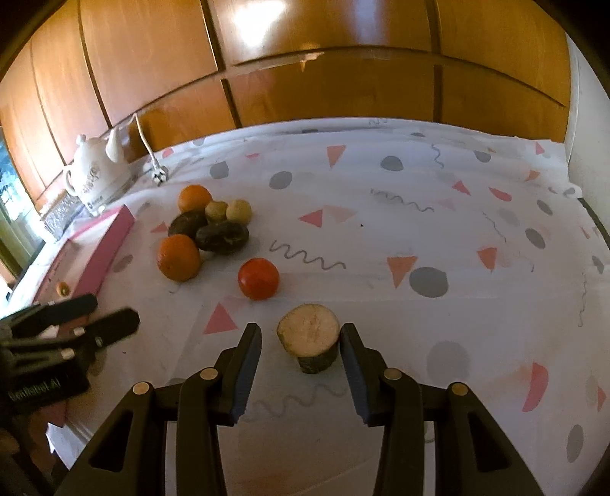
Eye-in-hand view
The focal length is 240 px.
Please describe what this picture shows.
A black two-fingered gripper is positioned around a pale, round-topped object on a table with a patterned covering, with several fruit-like and vegetable-like items, a pink-edged box and a white teapot further away.

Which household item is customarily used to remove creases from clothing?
A clothes iron

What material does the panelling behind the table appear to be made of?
Varnished wood

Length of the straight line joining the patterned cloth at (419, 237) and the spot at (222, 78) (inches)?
17.3

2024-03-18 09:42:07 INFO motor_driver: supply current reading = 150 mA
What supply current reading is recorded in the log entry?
The recorded supply current reading is 150 mA.

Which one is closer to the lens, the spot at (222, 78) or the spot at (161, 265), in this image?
spot at (161, 265)

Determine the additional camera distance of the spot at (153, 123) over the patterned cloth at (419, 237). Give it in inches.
8.3

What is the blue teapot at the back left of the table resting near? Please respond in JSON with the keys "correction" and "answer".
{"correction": "The teapot is white, not blue.", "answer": "It is near a white cable with a plug."}

